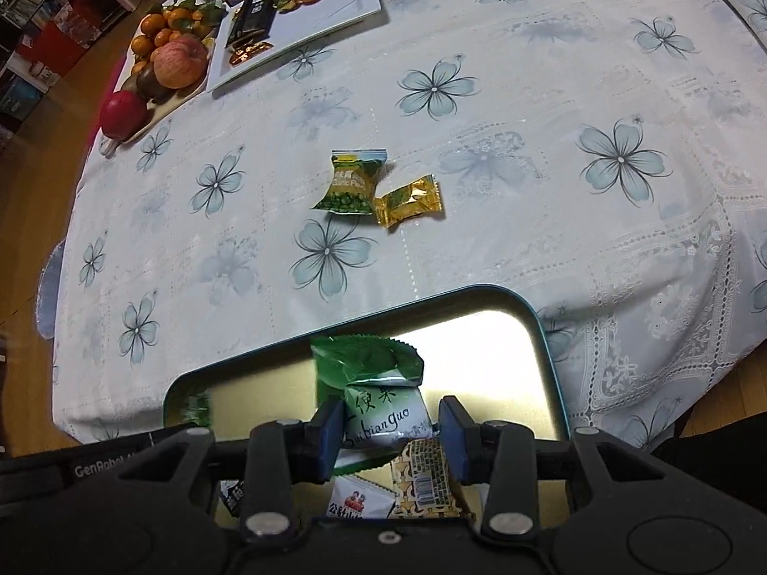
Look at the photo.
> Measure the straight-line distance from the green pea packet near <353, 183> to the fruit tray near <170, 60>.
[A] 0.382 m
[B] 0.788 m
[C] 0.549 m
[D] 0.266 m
[A] 0.382 m
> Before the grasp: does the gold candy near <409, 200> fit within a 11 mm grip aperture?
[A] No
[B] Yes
[A] No
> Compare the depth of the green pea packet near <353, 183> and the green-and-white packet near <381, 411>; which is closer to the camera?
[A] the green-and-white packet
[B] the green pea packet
[A] the green-and-white packet
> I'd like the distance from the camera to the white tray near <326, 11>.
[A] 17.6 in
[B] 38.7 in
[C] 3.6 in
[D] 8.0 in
[A] 17.6 in
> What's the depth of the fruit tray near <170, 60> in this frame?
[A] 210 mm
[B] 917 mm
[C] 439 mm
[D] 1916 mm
[C] 439 mm
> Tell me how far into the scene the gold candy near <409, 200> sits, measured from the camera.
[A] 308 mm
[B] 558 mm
[A] 308 mm
